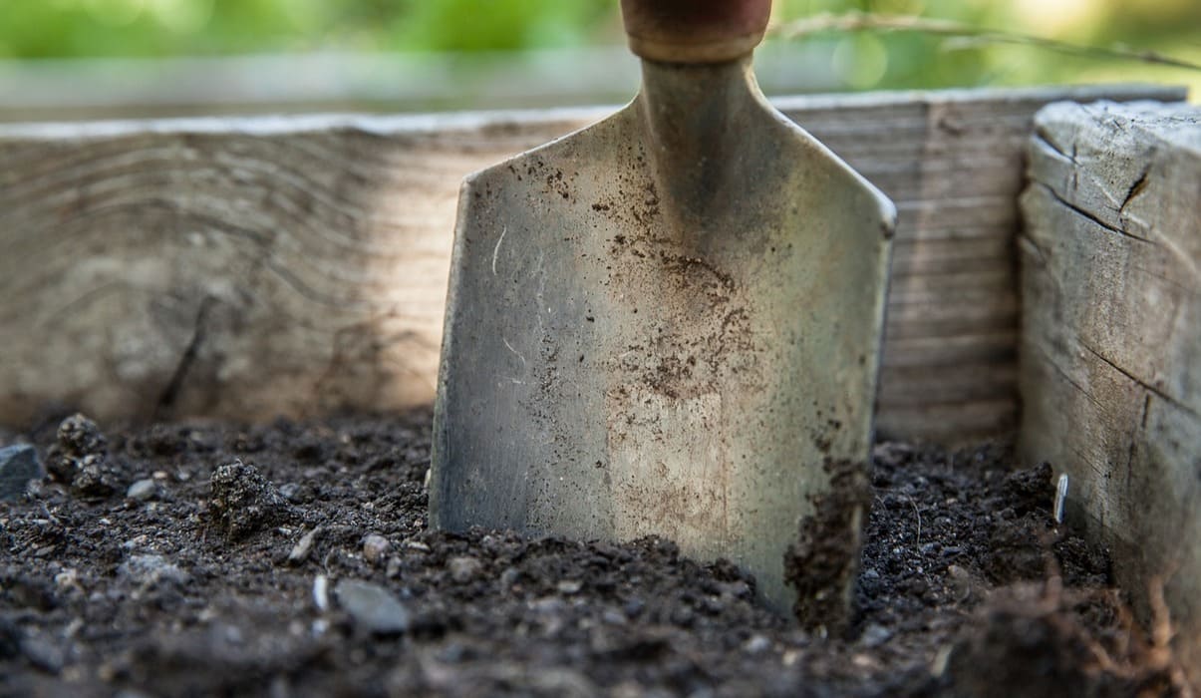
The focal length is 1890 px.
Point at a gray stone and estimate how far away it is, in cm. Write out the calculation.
Pixel: (373, 607)
Opposite edges: (335, 586), (408, 627)
Span in pixels = √((408 - 335)² + (627 - 586)²) = 84 px
Real span ≈ 1.6 cm
Depth = focal length × real span / span in pixels = 1890 × 1.6 / 84 = 36.0 cm
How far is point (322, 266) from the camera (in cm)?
50.4
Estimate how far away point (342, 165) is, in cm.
49.8
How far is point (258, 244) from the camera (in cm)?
50.2
